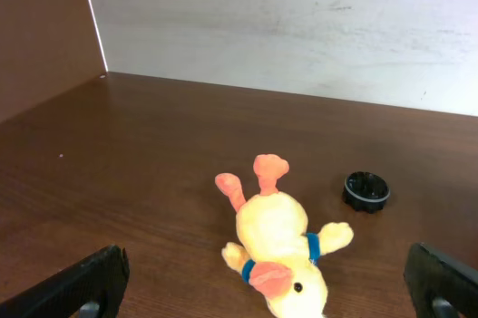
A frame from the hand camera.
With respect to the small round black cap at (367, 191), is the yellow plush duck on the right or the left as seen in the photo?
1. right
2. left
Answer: 2
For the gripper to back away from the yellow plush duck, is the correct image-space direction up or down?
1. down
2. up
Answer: 2
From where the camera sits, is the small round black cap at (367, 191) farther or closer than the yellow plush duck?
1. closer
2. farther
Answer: 2
